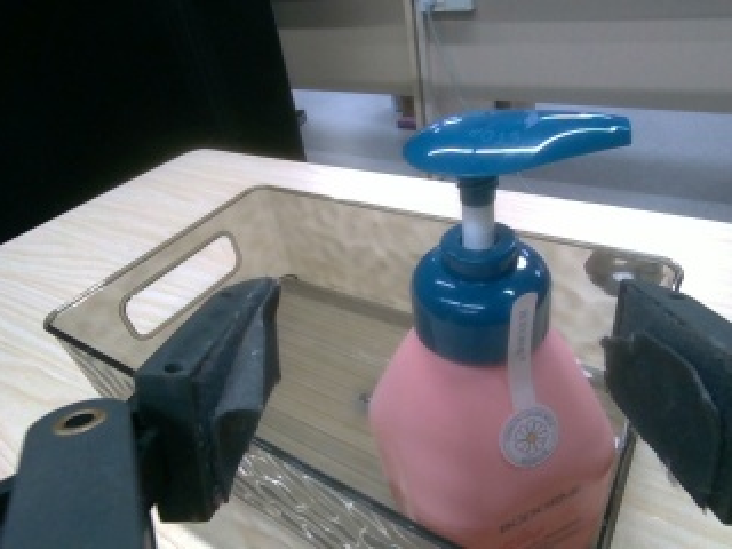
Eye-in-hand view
### the surface at <330, 357> vs the pink pump bottle at <490, 428>, which is further away
Tell me briefly. Write none for anything that's not in the picture.
That's the surface at <330, 357>.

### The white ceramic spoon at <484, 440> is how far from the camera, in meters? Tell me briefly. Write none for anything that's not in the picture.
none

